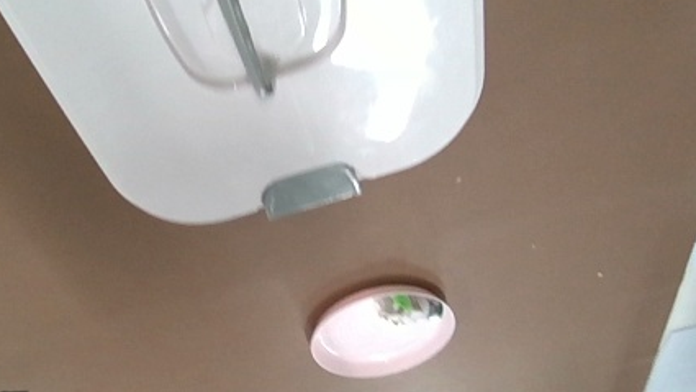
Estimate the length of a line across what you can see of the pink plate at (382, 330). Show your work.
True span ≈ 17.8 cm
Opposite edges: (315, 331), (454, 331)
Apparent span = 454 - 315 = 139 px
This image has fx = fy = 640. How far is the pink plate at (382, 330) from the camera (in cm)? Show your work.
Depth = focal length · true span / apparent span = 640 · 17.8 / 139 = 82.0 cm
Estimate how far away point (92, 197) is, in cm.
59.7
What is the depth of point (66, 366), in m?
0.783
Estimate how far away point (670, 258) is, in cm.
76.7
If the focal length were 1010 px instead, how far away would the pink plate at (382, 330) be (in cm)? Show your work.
Depth = focal length · true span / apparent span = 1010 · 17.8 / 139 = 129.3 cm
